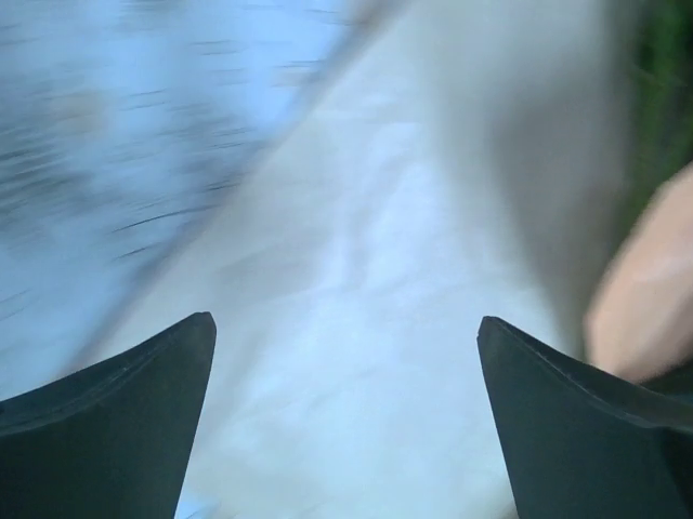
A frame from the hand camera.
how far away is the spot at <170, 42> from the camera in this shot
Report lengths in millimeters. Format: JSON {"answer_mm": 170}
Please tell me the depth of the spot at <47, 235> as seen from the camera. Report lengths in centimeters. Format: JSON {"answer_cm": 17.0}
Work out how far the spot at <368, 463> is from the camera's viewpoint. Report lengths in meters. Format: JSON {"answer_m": 0.252}
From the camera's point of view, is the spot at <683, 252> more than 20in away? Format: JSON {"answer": false}
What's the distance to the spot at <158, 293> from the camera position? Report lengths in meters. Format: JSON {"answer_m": 0.190}
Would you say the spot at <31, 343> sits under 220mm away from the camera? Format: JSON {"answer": true}
